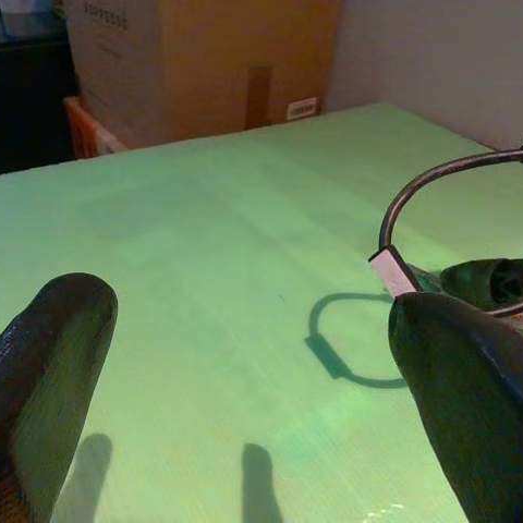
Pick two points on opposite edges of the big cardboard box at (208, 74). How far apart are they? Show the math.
Actual size ~ 42.3 cm
Edge pixels: (77, 74), (326, 74)
Size in pixels = 326 - 77 = 249 px
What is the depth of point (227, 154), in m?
0.487
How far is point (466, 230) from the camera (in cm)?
39.5
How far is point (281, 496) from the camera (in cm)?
20.1
